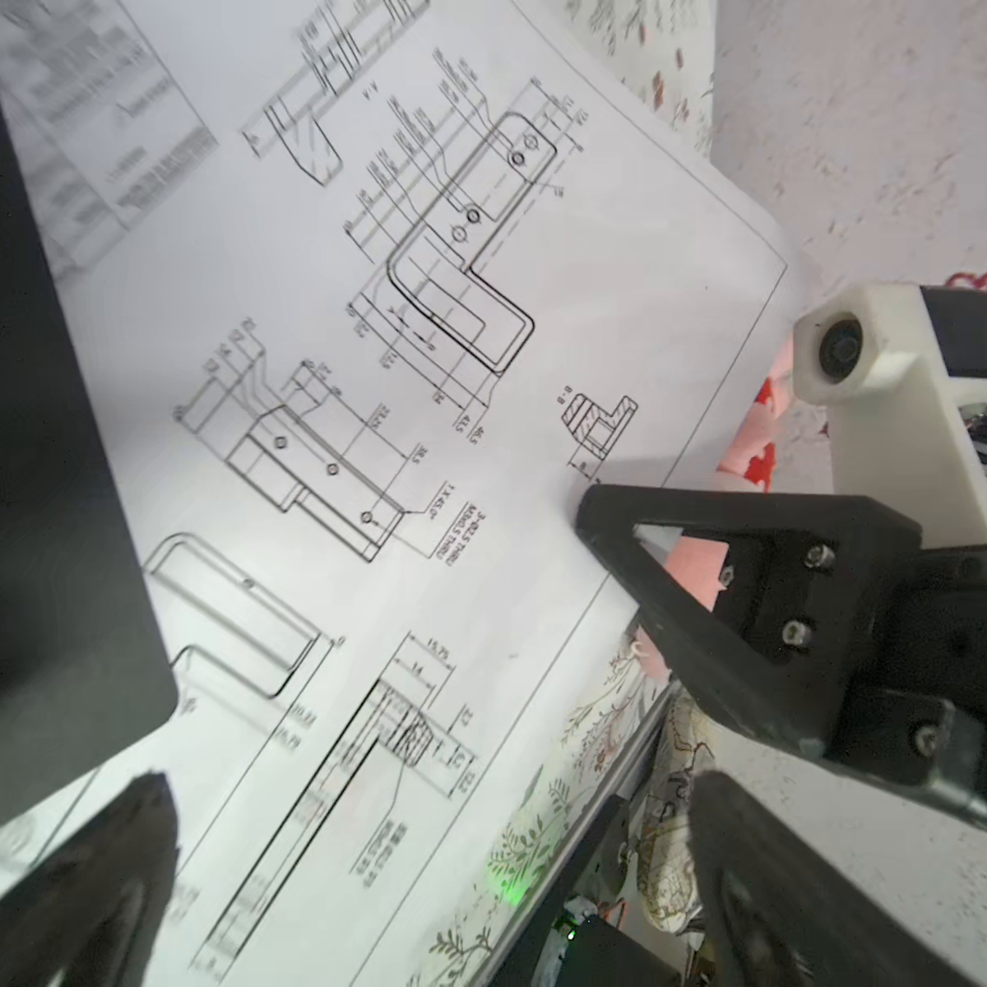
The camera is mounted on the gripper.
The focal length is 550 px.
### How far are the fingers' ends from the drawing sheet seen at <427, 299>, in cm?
12.4 cm from the fingertips.

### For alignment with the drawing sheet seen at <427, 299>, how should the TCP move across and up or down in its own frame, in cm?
The gripper should go 0.1 cm left and 6.1 cm up.

